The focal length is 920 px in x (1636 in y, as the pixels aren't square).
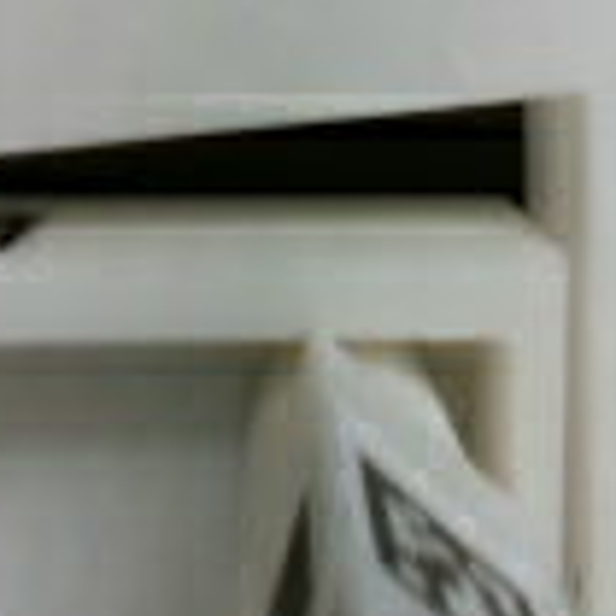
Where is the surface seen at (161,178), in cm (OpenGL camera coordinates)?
(-2.3, 1.1, -14.1)

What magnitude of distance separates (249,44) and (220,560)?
5.1 cm

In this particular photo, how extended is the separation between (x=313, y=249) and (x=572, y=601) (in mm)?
43

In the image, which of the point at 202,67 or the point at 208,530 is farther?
the point at 208,530

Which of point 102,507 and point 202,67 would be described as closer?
point 202,67

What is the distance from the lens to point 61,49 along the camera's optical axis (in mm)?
113

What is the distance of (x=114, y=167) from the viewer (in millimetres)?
140

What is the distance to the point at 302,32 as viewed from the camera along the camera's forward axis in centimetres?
11.4

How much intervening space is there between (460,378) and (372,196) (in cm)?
2.5

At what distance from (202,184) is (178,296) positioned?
0.025m

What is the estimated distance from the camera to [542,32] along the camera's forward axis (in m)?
0.116

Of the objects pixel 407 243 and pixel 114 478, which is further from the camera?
pixel 114 478

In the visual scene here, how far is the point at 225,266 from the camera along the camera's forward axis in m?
0.118

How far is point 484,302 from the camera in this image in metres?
0.118

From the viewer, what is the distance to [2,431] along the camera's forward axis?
14.2 cm

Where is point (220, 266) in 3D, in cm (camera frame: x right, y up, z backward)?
(-1.1, 0.3, -11.8)

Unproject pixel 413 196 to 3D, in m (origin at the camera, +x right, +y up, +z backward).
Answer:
(0.016, 0.010, -0.143)

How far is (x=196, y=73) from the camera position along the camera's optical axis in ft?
0.375

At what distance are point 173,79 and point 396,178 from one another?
42 mm

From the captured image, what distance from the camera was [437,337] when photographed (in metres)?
0.119

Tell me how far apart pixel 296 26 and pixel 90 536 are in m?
0.059
